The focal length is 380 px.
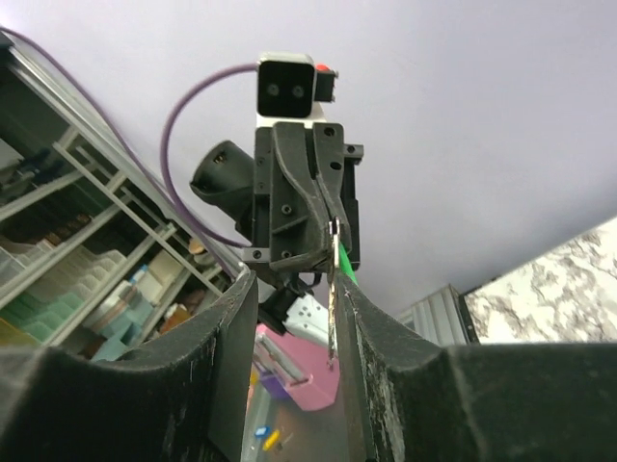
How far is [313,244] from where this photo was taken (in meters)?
0.195

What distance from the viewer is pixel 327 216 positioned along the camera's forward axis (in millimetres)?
189

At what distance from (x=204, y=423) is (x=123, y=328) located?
2309 millimetres

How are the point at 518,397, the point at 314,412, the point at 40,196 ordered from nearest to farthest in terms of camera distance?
the point at 518,397, the point at 314,412, the point at 40,196

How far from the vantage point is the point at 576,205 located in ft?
2.137

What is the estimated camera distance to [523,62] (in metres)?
0.554

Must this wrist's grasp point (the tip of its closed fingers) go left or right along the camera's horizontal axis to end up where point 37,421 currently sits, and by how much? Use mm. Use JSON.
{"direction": "left", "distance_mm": 20}

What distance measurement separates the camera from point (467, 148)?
62.8 centimetres

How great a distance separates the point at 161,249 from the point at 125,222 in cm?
30.3

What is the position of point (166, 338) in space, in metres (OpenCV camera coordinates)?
(-0.033, 0.024, 0.087)

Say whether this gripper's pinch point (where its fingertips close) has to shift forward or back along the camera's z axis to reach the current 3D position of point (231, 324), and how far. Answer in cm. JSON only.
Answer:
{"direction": "back", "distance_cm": 4.9}

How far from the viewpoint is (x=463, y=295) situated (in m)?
0.734

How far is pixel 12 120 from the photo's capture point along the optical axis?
2398 mm

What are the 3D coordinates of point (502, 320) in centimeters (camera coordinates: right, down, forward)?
(31.5, 14.3, 61.8)

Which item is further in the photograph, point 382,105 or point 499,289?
point 499,289

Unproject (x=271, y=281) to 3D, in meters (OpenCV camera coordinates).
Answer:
(-0.042, 0.052, 0.405)

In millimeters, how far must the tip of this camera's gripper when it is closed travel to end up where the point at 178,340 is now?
68

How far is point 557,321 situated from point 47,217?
252.7 cm

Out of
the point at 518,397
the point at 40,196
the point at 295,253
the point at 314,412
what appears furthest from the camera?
the point at 40,196

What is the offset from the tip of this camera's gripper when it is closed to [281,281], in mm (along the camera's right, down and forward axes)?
(-25, 31, 251)

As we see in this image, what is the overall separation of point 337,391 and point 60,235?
6.785ft

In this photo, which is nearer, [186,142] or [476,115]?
[476,115]

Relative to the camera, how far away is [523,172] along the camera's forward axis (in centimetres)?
63.5

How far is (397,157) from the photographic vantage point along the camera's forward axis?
2.134 feet

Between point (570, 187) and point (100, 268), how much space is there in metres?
2.468

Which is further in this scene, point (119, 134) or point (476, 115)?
point (119, 134)

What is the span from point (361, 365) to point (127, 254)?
2.814m
